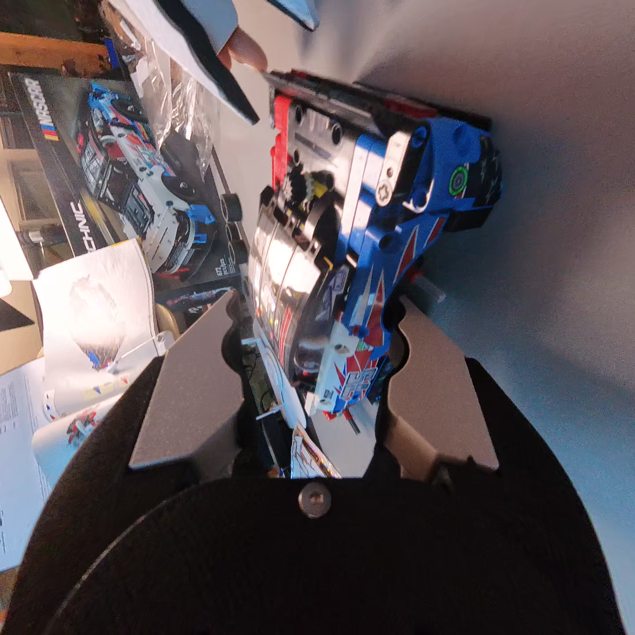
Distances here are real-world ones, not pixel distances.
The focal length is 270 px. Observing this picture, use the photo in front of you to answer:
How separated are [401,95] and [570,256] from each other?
0.10 metres

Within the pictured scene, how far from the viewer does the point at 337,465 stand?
342 millimetres

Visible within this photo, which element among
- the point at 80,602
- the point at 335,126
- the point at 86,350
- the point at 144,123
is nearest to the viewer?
the point at 80,602

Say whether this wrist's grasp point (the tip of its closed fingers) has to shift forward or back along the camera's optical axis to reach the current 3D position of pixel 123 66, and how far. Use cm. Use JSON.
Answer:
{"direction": "forward", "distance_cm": 38.2}

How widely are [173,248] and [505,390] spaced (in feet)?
1.82

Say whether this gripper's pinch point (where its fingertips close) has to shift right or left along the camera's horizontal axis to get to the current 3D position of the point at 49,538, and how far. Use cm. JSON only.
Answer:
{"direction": "left", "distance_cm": 4.8}

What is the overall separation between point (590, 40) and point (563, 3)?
0.01 metres

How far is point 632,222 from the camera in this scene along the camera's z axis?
73mm

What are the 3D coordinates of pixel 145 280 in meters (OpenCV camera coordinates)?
(-0.289, -0.062, 0.447)

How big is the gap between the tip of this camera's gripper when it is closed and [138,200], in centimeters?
50.6

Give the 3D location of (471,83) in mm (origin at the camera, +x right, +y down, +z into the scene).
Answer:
(56, -86, 98)

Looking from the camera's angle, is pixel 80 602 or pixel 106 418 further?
pixel 106 418

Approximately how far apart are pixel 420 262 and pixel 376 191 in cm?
5.7

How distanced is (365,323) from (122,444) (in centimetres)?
9.2

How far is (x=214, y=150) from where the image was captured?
46.9 centimetres

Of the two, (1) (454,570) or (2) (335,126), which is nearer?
(1) (454,570)

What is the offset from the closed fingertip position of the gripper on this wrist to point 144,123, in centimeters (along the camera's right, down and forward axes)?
(-31.9, -34.3, 33.8)

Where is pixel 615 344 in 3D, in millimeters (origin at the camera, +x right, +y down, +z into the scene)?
(92, 8, 83)

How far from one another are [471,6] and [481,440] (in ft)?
0.46

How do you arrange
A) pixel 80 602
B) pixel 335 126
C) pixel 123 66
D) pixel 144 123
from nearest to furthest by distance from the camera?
pixel 80 602 < pixel 335 126 < pixel 144 123 < pixel 123 66

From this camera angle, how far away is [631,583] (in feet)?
0.31

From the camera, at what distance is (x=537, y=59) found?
0.08 metres

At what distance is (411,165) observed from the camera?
0.08 metres

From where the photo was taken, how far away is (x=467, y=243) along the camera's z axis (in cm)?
11.6

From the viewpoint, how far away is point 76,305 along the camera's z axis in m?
0.45

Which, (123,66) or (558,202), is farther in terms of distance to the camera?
(123,66)

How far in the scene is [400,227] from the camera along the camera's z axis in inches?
3.57
